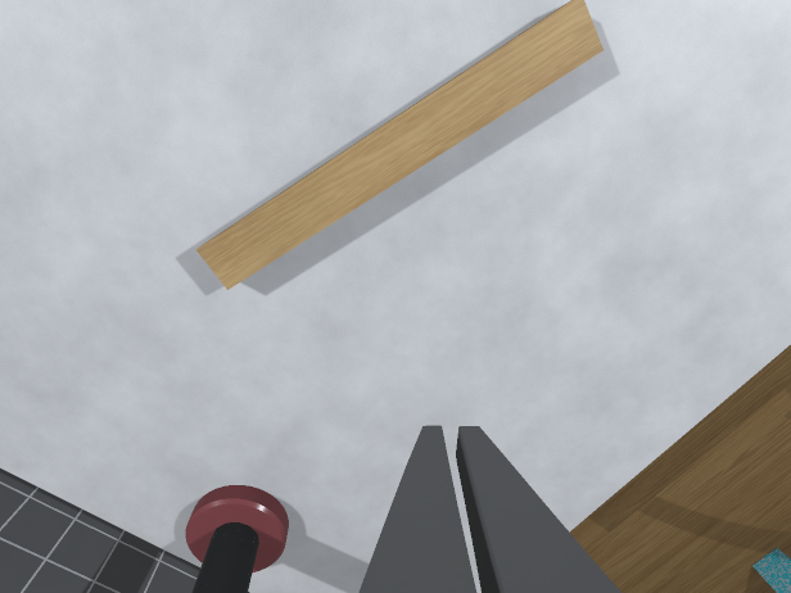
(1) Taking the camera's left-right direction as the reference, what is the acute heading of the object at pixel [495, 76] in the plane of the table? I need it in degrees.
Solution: 31
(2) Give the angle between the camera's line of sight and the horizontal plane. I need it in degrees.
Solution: 70
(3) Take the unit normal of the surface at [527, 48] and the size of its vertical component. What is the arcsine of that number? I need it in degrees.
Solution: 90
